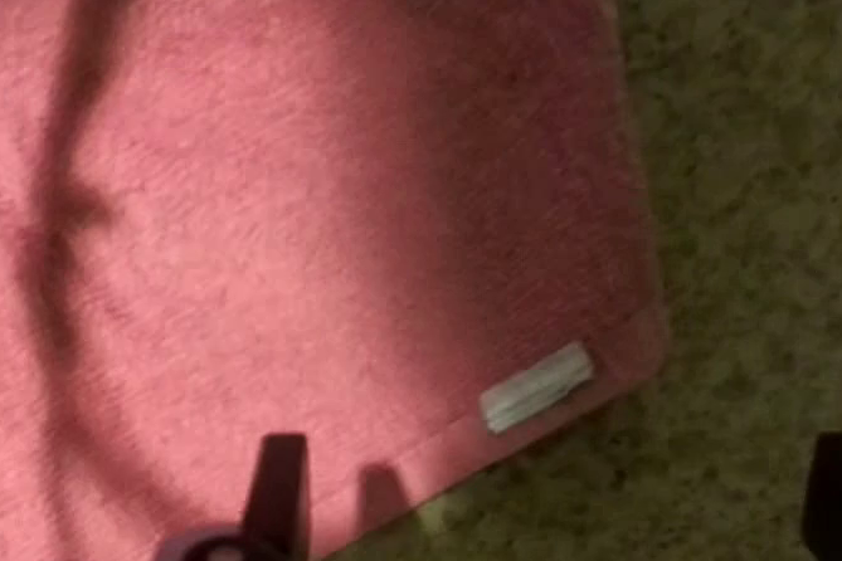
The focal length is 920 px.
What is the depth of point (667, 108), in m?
0.217
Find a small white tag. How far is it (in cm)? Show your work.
Position in the image: (517, 400)
Endpoints: (485, 417), (589, 359)
Apparent span = sqrt((589 - 485)^2 + (417 - 359)^2) = 119 px
Physical span: about 2.7 cm
Distance = focal length * physical span / apparent span = 920 * 2.7 / 119 = 20.9 cm
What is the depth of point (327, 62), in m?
0.214
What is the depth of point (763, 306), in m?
0.221
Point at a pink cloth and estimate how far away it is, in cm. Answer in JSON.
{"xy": [69, 205], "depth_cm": 21.7}
